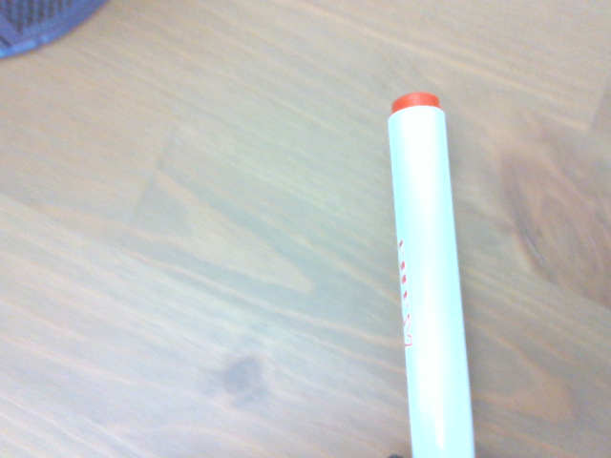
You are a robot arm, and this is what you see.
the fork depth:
No fork in this image
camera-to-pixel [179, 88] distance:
18.5cm
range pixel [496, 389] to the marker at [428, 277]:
4.1cm
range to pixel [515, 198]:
17.7cm
